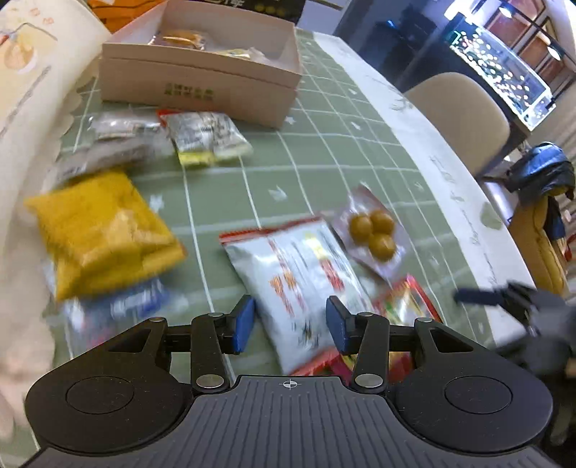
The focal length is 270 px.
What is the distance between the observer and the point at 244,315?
0.118 m

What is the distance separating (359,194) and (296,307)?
147 millimetres

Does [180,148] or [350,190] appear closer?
[180,148]

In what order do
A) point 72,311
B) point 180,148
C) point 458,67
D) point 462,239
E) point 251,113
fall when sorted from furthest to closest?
point 458,67 > point 462,239 > point 251,113 > point 180,148 > point 72,311

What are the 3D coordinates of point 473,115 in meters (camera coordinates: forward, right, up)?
(0.679, 0.623, 0.413)

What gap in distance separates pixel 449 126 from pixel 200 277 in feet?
3.116

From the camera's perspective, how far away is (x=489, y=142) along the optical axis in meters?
0.650

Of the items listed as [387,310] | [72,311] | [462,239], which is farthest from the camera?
[462,239]

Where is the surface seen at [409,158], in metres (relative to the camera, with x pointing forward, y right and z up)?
(0.344, 0.171, 0.114)

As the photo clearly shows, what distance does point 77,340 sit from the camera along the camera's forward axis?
0.385ft

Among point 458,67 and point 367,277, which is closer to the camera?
point 367,277

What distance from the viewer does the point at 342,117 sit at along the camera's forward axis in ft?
1.081

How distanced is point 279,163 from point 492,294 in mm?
253

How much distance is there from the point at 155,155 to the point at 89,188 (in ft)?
0.232

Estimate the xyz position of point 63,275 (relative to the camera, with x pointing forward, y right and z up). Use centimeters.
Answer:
(10.3, -11.8, -2.0)

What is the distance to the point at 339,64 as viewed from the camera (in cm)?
43.7

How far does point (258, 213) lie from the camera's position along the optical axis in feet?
0.687

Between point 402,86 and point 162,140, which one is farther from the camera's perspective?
point 402,86

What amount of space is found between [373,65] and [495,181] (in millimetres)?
2055

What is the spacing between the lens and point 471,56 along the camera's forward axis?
4.352 feet

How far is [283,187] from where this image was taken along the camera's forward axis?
0.757 ft

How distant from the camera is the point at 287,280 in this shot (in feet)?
0.562

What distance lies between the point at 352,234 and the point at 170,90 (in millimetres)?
220
